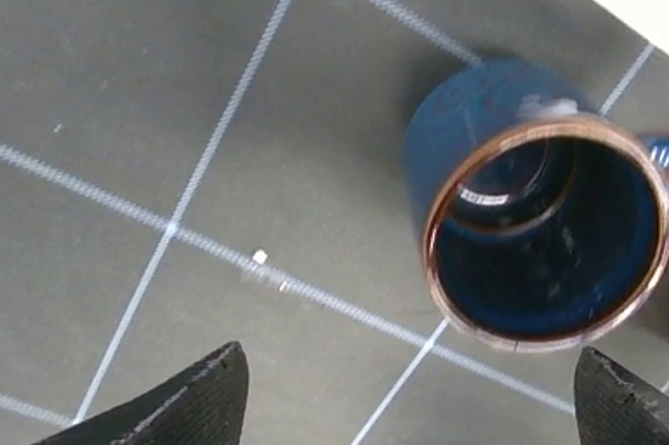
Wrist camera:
Does the dark blue mug come before or after the image centre in a left-to-right scan?
A. after B. before
-> A
Which side of the dark blue mug is its far side from the gripper, right or left, as the camera sees it?
A. right B. left
-> A
